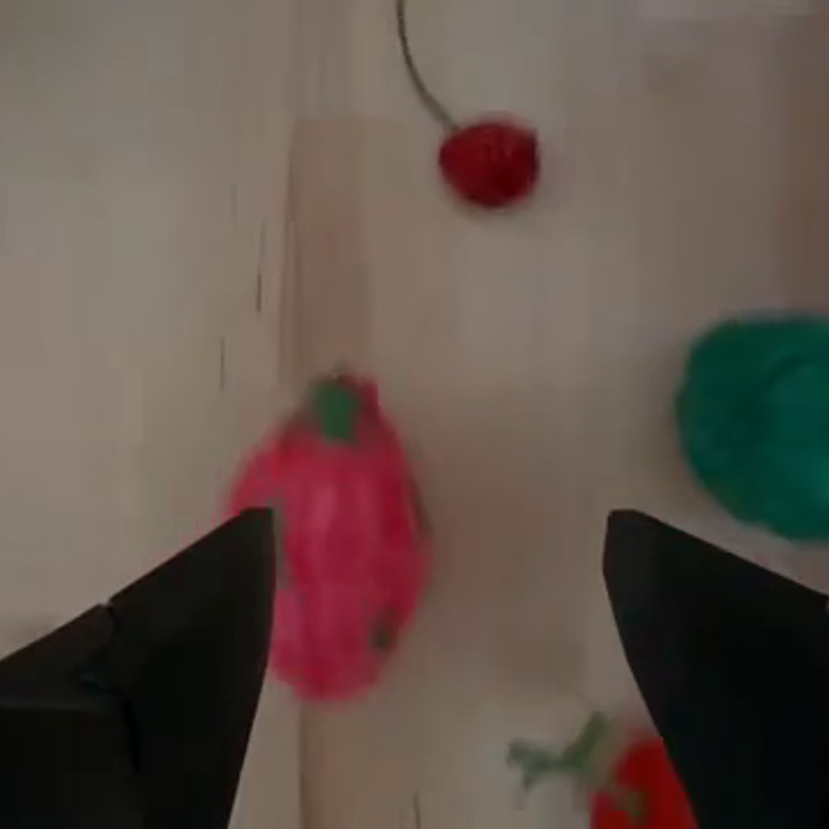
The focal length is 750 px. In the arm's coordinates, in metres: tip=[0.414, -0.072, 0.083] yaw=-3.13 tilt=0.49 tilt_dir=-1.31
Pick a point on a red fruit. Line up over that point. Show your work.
Red fruit: at (325, 473)
Where the gripper would land: (457, 536)
Error right in the picture ≈ -0.026 m
Error up in the picture ≈ 0.013 m
Picture right, in the arm's axes = (cos(yaw), sin(yaw)) = (cos(-3.13), sin(-3.13)) = (-1.000, -0.012)
Picture up, in the arm's axes = (-sin(yaw), cos(yaw)) = (0.012, -1.000)
Move = error right × picture right + error up × picture up = -0.026 × (-1.000, -0.012) + 0.013 × (0.012, -1.000) = (0.026, -0.013) m
Target = tip + move = (0.414, -0.072) + (0.026, -0.013) = (0.440, -0.085) m
Distance to move = √(0.026² + (-0.013)²) = 0.029 m
Lined up before moving (within 0.02 m)? 0.029 ≥ 0.02, so no
